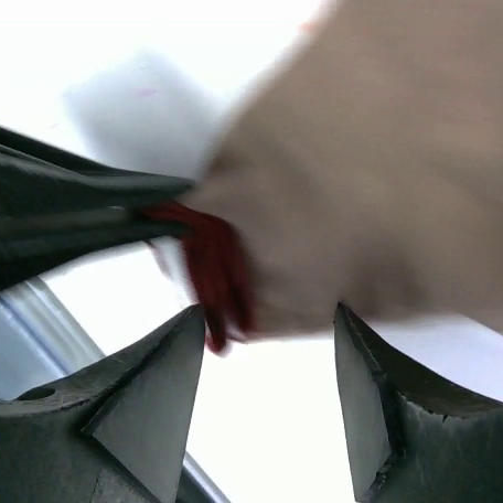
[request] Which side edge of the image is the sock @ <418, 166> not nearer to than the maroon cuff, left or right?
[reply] left
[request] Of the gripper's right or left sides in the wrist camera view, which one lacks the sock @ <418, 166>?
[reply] left
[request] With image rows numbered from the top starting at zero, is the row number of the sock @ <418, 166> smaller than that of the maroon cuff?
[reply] yes
